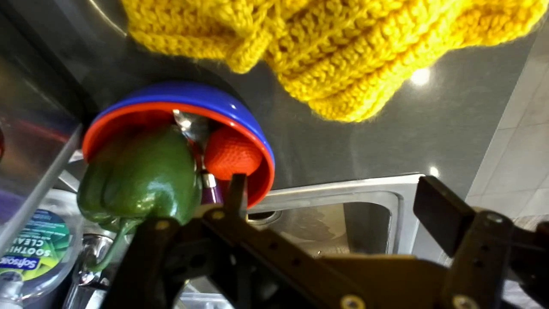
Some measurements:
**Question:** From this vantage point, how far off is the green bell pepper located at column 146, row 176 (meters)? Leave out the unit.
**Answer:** 0.204

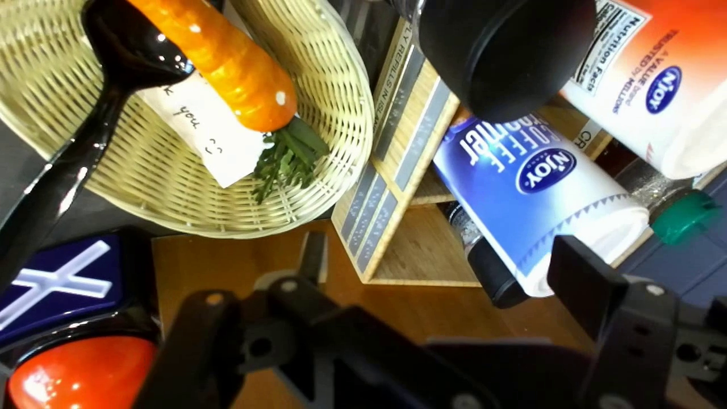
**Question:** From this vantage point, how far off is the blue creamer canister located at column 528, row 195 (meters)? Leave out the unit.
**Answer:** 0.227

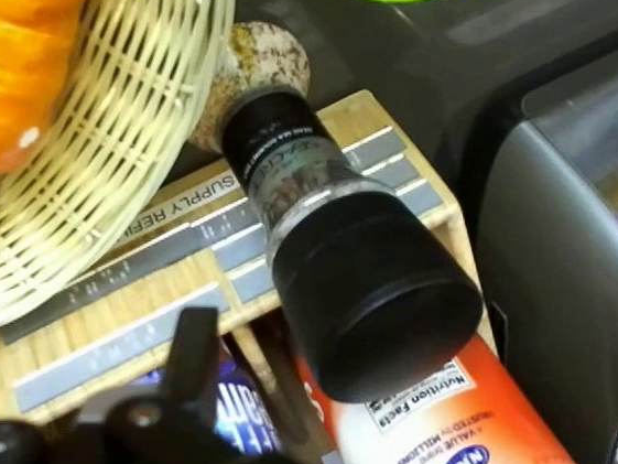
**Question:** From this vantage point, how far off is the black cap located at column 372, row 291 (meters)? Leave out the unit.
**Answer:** 0.237

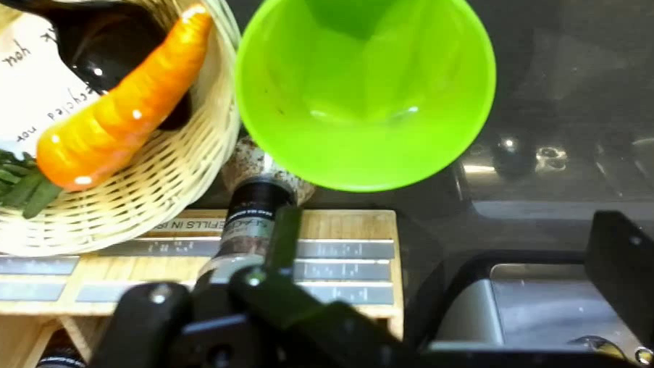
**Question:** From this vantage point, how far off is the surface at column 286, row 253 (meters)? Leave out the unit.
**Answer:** 0.132

